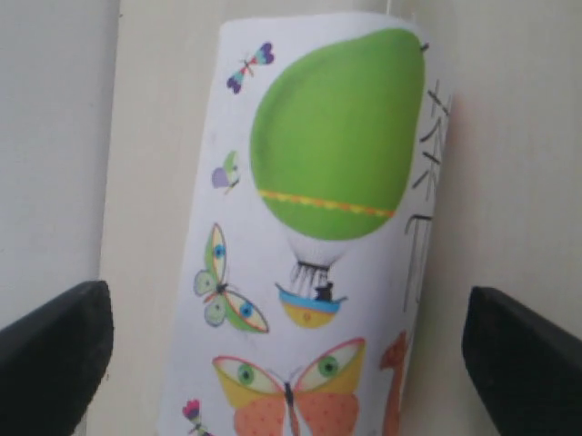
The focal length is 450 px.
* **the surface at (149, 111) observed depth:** 218 mm
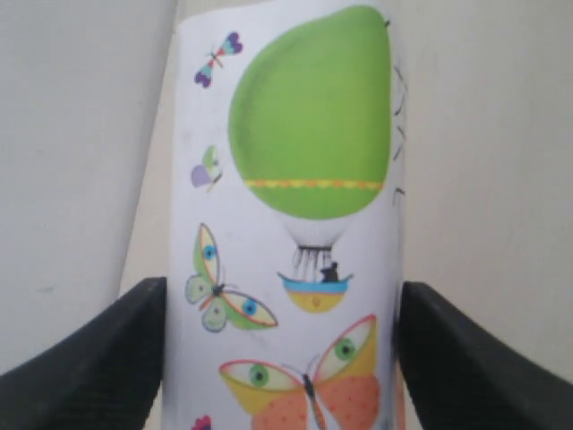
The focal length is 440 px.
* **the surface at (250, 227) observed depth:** 92 mm
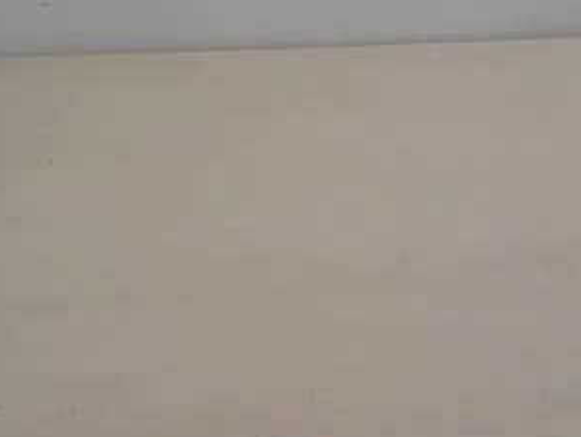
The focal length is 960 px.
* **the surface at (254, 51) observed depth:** 672 mm
